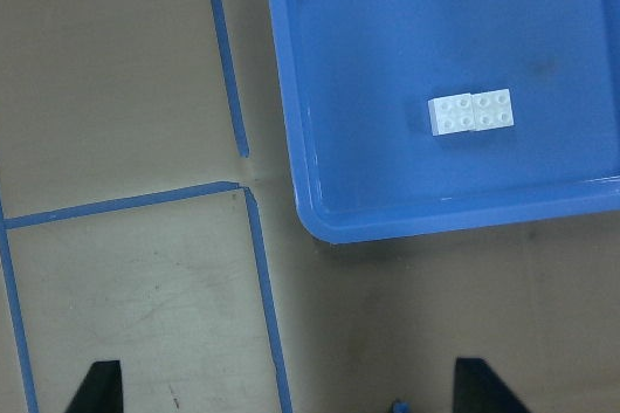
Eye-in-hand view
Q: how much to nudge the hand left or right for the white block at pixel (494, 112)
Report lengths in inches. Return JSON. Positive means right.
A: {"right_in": 8}
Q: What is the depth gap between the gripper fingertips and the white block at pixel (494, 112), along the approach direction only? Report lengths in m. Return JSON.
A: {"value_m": 0.32}
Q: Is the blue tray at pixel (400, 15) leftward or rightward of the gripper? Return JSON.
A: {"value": "right"}
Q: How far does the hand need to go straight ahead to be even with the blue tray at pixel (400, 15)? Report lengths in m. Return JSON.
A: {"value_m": 0.35}
